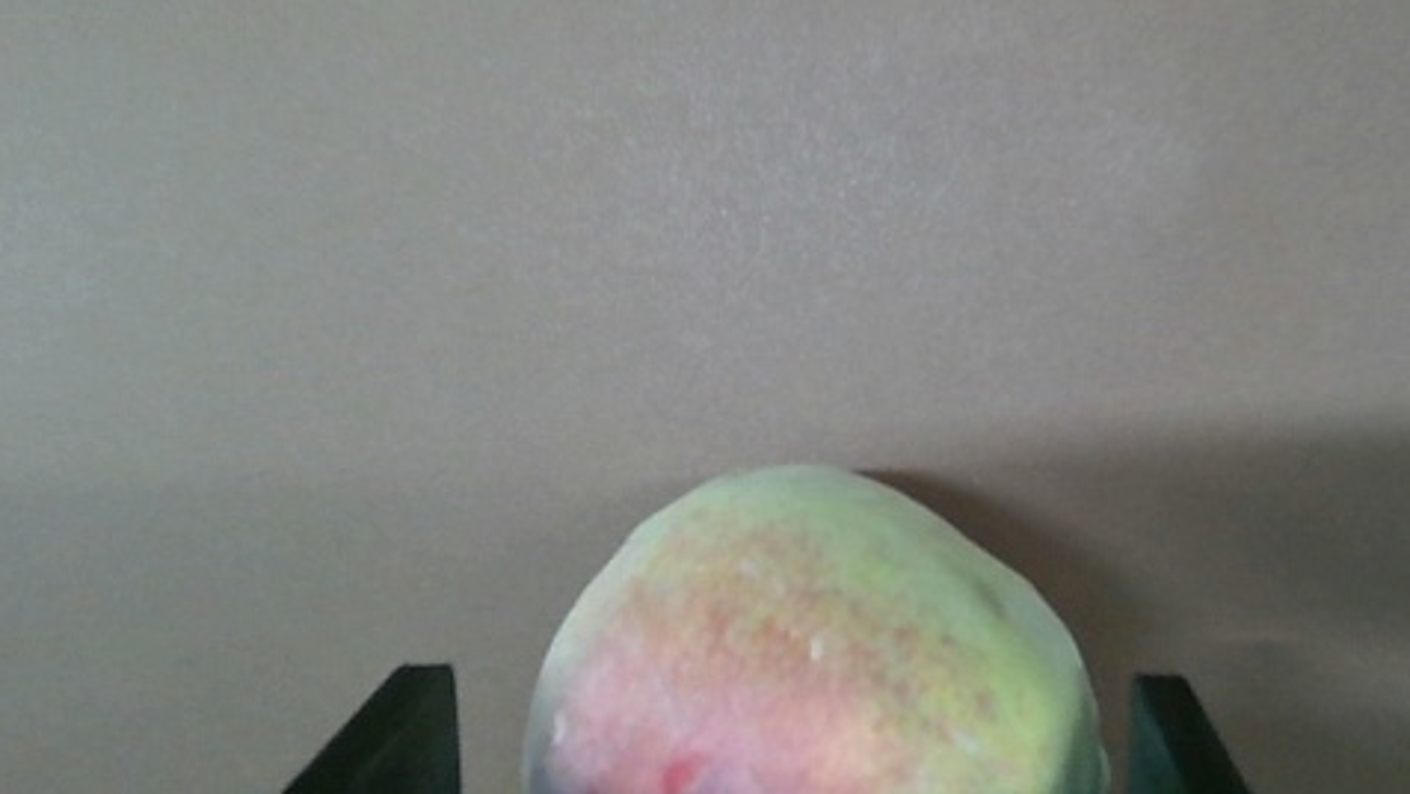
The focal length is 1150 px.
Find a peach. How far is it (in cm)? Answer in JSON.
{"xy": [816, 765], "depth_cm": 12.6}
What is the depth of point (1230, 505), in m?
0.175
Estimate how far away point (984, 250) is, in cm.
18.5
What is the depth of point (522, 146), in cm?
20.4
